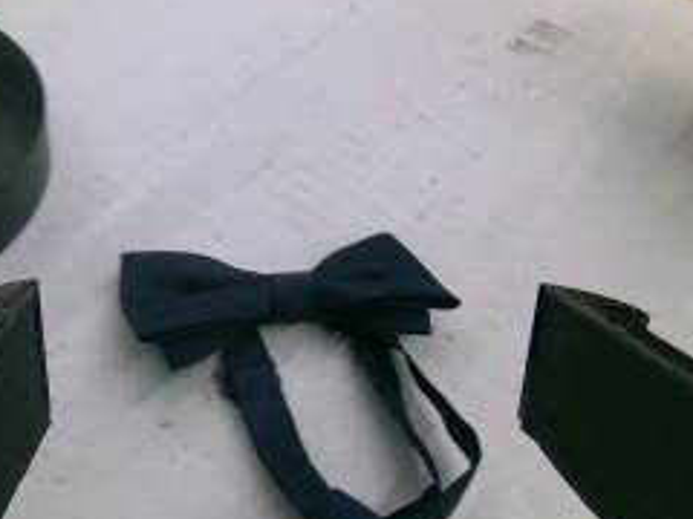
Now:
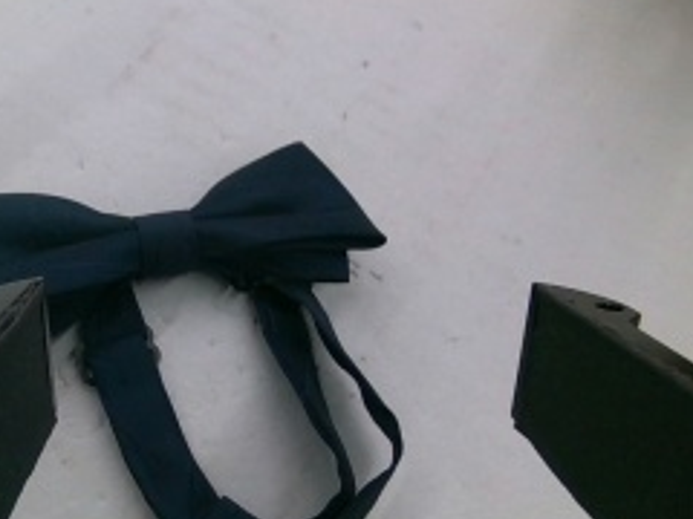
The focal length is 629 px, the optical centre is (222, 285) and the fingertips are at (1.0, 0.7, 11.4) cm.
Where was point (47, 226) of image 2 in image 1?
[202, 275]
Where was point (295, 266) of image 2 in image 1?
[389, 319]
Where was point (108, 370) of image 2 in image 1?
[244, 388]
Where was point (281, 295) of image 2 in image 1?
[378, 340]
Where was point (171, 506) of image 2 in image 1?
[298, 489]
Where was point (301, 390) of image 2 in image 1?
[396, 411]
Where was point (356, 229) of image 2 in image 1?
[436, 293]
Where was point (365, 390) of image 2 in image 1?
[445, 415]
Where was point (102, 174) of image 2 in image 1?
[234, 246]
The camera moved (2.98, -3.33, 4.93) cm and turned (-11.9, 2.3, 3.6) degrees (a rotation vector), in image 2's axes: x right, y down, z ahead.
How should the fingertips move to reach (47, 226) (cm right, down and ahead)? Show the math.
Match in image 1: (202, 275)
Lens distortion: small
Corrected for the turn = (202, 275) rotated by (11.9, -2.3, -3.6) degrees = (171, 144)
Parallax in x = 171 - 47 = 124 px
Pixels from centre = 171 - 222 = -51 px
Depth = (focal length * move right - pixels from centre * move ahead) / parallax = (629 * 2.98 - (-51) * 4.93) / 124 = (1874.42 - (-251.43)) / 124 = 2125.85 / 124 = 17.1 cm
Right of the camera = (x - centre x) * depth / focal length = (47 - 222) * 17.1 / 629 = -4.8 cm
Down from the camera = (y - centre y) * depth / focal length = (226 - 285) * 17.1 / 629 = -1.6 cm
From the fingertips = (right, down, depth) - fingertips = (-4.8, -1.6, 17.1) - (1.0, 0.7, 11.4) = (-5.8, -2.3, 5.7) cm
Between the fingers? no
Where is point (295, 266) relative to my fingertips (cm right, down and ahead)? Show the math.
Match in image 1: (389, 319)
Lens distortion: small
Corrected for the turn = (389, 319) rotated by (11.9, -2.3, -3.6) degrees = (362, 178)
Parallax in y = 178 - 266 = -88 px
Pixels from centre = 178 - 285 = -107 px
Depth = (focal length * move down - pixels from centre * move ahead) / parallax = (629 * (-3.33) - (-107) * 4.93) / (-88) = (-2094.57 - (-527.51)) / (-88) = -1567.06 / (-88) = 17.8 cm
Right of the camera = (x - centre x) * depth / focal length = (295 - 222) * 17.8 / 629 = 2.1 cm
Down from the camera = (y - centre y) * depth / focal length = (266 - 285) * 17.8 / 629 = -0.5 cm
From the fingertips = (right, down, depth) - fingertips = (2.1, -0.5, 17.8) - (1.0, 0.7, 11.4) = (1.1, -1.2, 6.4) cm
Between the fingers? no
